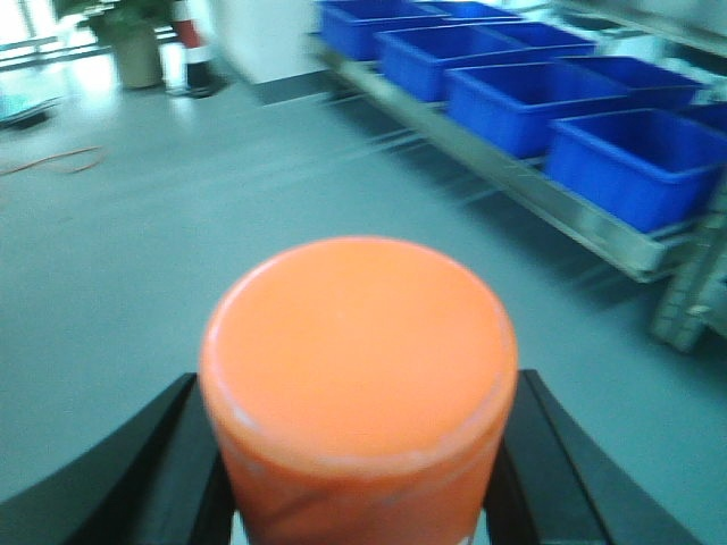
For the spot at pixel x=702, y=388 versus the upright orange cylinder near x=358, y=363, closer to the camera is the upright orange cylinder near x=358, y=363.
The z-distance from the camera to the spot at pixel x=484, y=460 is 8.8 centimeters.
distance from the upright orange cylinder near x=358, y=363 to the spot at pixel x=367, y=302 is roughly 1.3 centimeters
A straight line from the spot at pixel x=189, y=128 to the spot at pixel x=424, y=185 would be 121.9 centimeters long.
The spot at pixel x=189, y=128 is farther from the camera than the spot at pixel x=657, y=401 by 131.8 centimeters.
Looking at the spot at pixel x=424, y=185 and the spot at pixel x=452, y=520, the one further back is the spot at pixel x=424, y=185.
The spot at pixel x=367, y=302 has a depth from the camera of 9.9 centimeters.
Taking depth into account, the spot at pixel x=702, y=388 and the spot at pixel x=657, y=401 are 13.9 centimeters apart.
